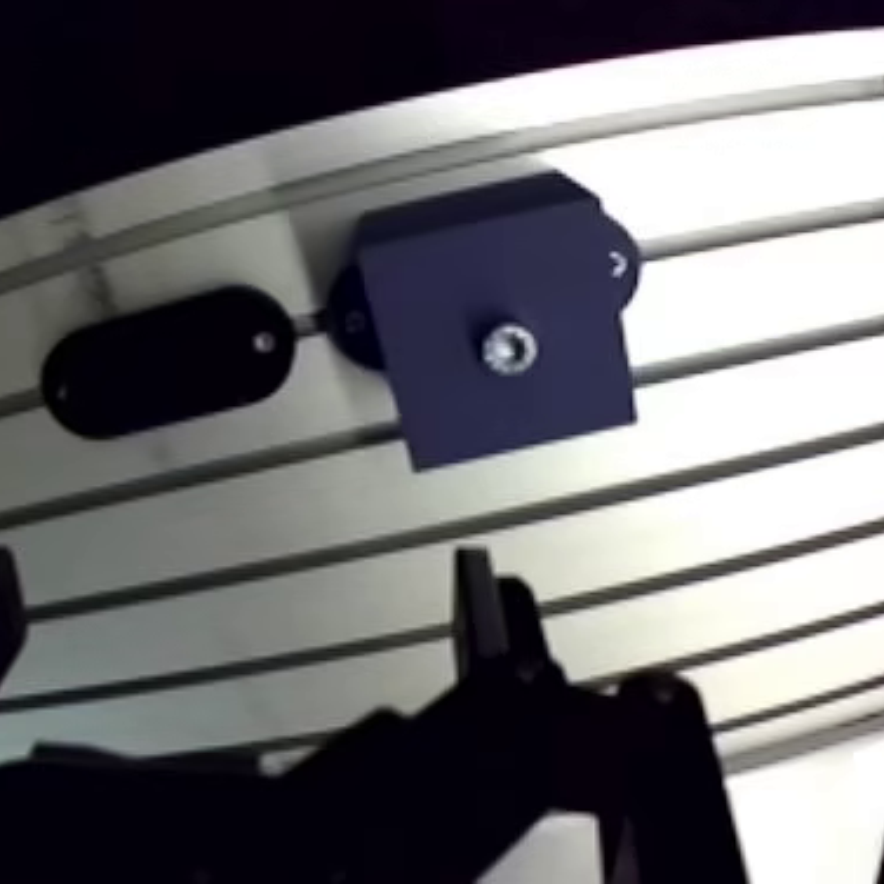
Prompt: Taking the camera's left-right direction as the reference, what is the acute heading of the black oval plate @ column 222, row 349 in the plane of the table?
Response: 12°

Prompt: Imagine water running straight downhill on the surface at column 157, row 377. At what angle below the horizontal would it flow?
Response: 5°

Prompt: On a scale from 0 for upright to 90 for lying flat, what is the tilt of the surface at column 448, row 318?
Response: 89°

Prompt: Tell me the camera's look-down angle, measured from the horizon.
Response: 66°

